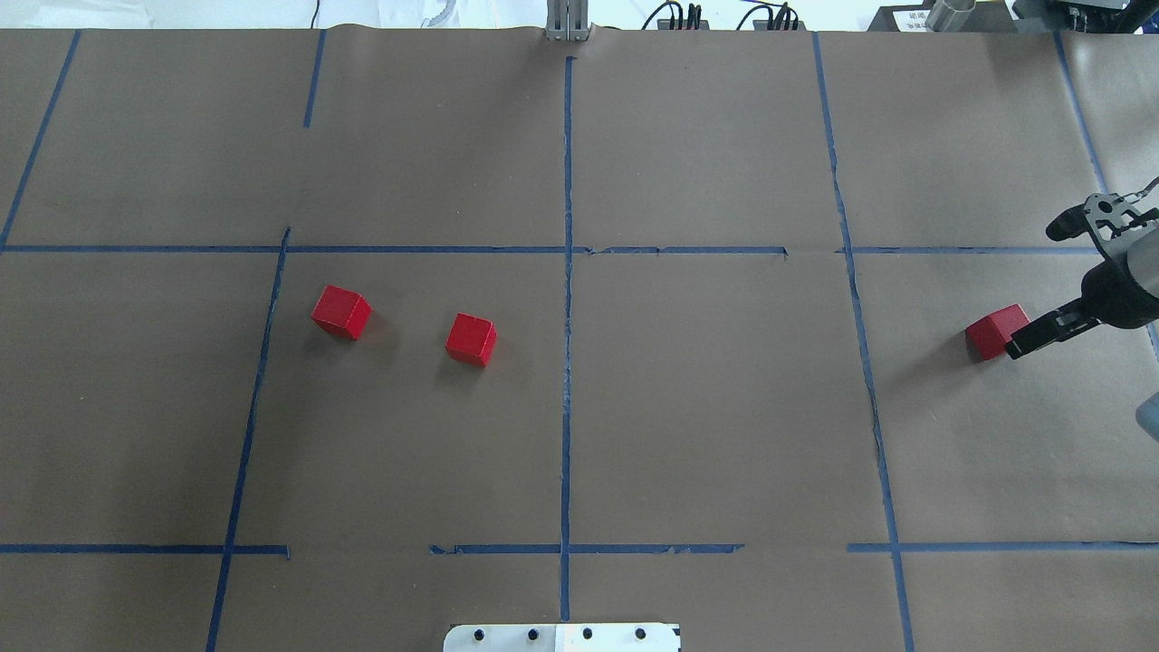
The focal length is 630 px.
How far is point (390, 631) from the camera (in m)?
0.72
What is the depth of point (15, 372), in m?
0.82
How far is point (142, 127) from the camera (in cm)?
97.0
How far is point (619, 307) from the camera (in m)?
0.87
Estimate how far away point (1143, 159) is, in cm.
95.8
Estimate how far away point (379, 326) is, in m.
0.85
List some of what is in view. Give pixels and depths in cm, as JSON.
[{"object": "aluminium frame post", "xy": [567, 20], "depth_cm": 99.3}]
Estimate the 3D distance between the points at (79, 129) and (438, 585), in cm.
87.9
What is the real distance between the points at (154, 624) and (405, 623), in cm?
28.4
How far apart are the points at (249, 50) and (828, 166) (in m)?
0.93
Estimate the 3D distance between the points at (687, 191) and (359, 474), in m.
0.60
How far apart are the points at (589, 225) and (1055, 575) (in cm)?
72.5
